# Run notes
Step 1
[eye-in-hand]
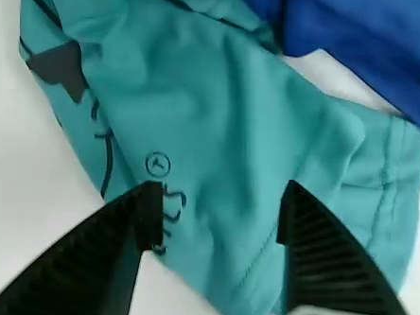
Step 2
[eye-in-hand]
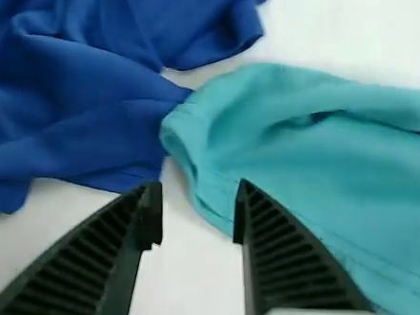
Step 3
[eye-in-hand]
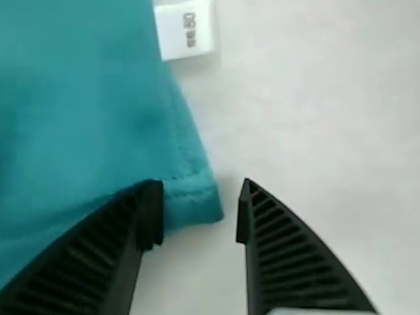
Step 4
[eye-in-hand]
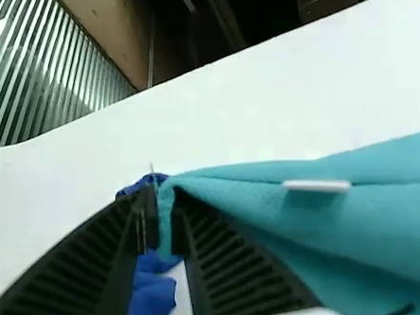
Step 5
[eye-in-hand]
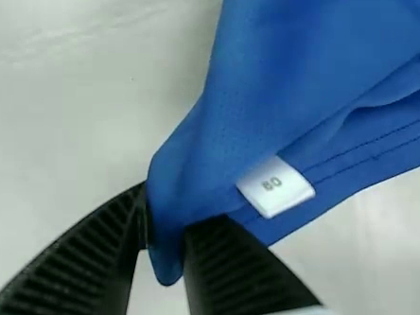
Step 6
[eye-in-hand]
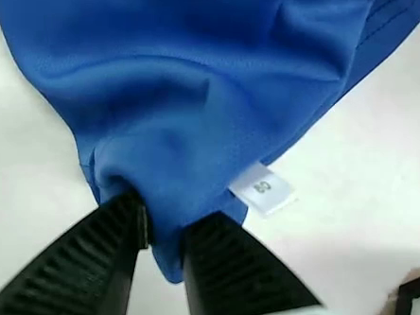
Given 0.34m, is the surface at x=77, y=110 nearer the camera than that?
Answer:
Yes.
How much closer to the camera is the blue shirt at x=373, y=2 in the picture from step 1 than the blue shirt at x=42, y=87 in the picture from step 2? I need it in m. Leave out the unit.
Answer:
0.040
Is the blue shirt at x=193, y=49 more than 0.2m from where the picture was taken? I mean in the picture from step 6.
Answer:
No.
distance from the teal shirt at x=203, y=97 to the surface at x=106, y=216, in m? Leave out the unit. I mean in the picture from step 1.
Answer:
0.090
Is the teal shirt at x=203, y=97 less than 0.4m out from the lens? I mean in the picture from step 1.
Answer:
Yes.
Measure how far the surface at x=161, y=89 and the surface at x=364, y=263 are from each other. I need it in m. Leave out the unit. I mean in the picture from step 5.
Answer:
0.152
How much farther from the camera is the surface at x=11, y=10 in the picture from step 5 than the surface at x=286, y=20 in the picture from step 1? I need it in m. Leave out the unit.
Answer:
0.087
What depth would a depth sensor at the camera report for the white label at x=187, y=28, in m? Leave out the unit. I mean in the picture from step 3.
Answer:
0.114
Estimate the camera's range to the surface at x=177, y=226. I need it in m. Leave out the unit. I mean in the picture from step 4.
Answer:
0.121
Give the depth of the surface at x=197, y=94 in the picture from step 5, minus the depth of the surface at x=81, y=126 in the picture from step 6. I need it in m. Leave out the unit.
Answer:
0.066
